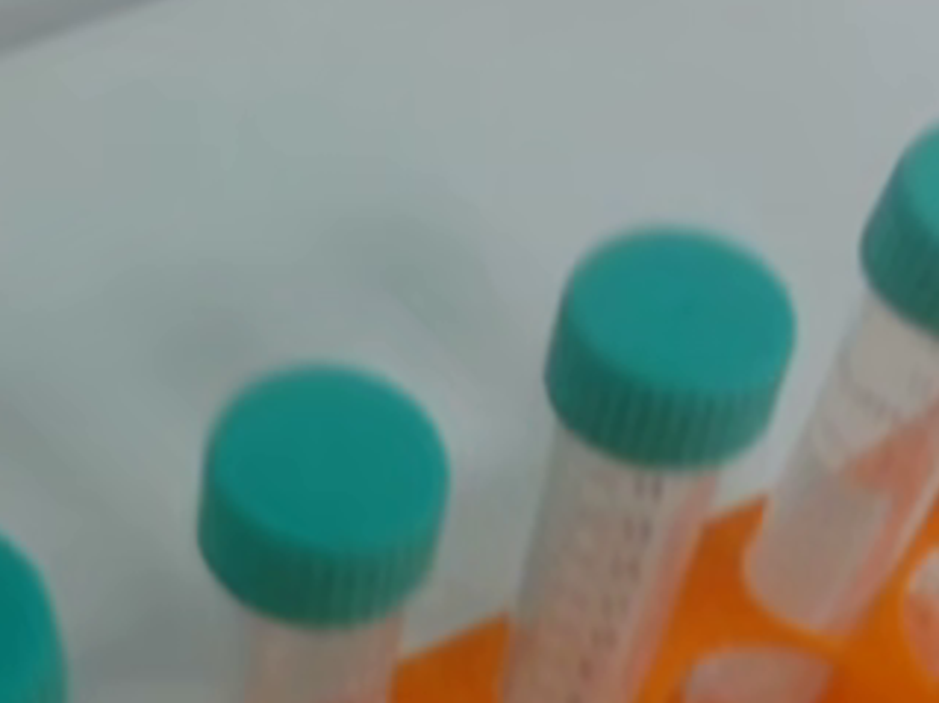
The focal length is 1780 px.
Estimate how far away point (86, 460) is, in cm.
32.5
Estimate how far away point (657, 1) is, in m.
0.411
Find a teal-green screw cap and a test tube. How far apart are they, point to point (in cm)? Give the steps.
Teal-green screw cap: at (672, 339), depth ≈ 16.4 cm
Test tube: at (325, 466), depth ≈ 15.8 cm
Offset across the image ≈ 3.4 cm
Depth offset = 16.4 - 15.8 = 0.6 cm
Distance = √(offset across the image² + depth offset²) = √(3.4² + 0.6²) = 3.5 cm
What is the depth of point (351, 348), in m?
0.343
